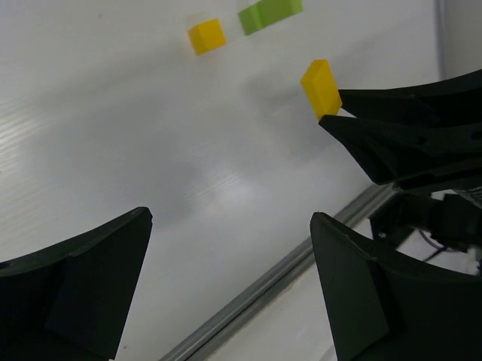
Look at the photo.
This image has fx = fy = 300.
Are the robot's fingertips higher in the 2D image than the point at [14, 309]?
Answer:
yes
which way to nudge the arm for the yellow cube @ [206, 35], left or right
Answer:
left
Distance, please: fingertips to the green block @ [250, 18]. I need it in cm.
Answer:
25.6 centimetres
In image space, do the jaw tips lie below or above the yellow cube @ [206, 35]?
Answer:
below
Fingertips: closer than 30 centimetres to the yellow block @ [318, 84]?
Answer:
yes
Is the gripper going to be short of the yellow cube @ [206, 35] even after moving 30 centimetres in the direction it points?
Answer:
no
